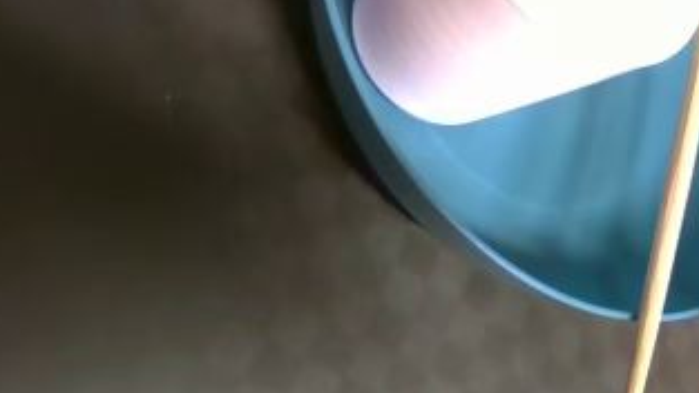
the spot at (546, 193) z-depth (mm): 246
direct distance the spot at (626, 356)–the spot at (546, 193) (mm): 67
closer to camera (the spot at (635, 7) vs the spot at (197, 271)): spot at (635, 7)
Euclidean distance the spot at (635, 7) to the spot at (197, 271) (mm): 129
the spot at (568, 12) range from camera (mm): 154
